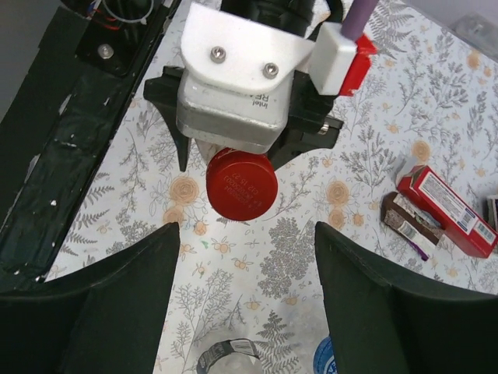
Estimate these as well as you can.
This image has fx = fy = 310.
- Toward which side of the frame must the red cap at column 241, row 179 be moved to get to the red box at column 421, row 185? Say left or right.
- Right.
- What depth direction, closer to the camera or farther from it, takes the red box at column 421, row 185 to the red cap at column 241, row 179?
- Closer.
